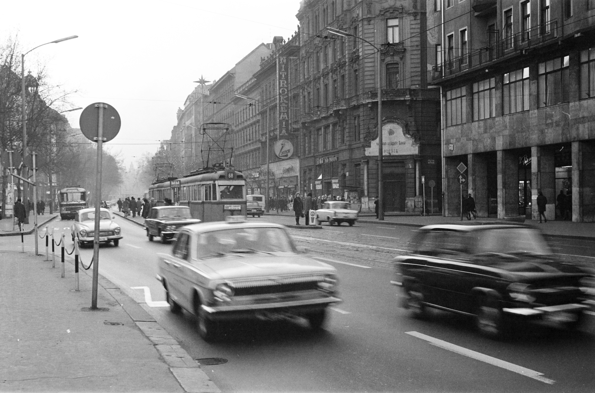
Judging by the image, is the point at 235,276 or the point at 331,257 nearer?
the point at 235,276

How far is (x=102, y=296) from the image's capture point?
1077 centimetres

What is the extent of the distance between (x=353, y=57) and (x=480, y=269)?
48.5 m

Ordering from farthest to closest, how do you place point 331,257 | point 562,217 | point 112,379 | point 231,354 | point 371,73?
point 371,73 > point 562,217 > point 331,257 > point 231,354 > point 112,379

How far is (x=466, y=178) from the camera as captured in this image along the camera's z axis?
40469 millimetres

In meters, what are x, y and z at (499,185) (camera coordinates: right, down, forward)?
(11.88, -0.66, 38.03)

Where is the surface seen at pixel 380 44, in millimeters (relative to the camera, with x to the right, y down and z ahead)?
(6094, -11098, 47438)

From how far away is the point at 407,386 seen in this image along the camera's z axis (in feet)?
18.5

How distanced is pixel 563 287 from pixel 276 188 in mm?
63662

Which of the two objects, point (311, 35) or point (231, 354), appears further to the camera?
point (311, 35)

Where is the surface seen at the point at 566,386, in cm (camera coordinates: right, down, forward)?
(228, 160, 548)

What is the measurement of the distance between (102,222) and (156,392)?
1977 centimetres

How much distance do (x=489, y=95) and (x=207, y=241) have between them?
33493mm

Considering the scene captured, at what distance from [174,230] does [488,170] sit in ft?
79.2

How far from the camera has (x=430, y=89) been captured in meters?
51.4

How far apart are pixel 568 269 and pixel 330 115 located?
171ft

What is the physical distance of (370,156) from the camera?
51.9 m

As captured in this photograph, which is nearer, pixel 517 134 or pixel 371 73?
pixel 517 134

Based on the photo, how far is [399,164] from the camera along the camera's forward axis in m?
52.2

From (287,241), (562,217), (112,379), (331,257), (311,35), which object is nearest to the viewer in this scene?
(112,379)

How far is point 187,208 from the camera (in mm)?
26203

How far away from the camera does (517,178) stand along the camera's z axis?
124 ft

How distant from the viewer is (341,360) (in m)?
6.61
